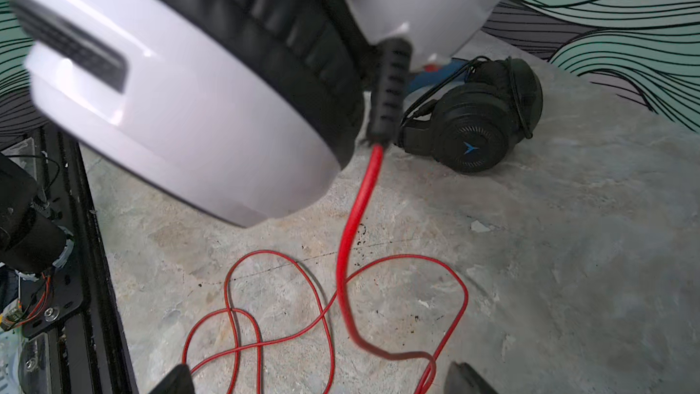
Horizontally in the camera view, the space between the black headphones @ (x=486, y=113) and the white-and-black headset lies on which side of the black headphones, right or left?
left
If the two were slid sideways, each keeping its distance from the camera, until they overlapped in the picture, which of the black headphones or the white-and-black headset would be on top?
the white-and-black headset
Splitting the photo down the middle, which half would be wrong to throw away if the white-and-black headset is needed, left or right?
left
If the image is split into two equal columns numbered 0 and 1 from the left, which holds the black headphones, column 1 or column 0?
column 1
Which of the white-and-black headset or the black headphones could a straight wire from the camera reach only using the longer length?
the black headphones
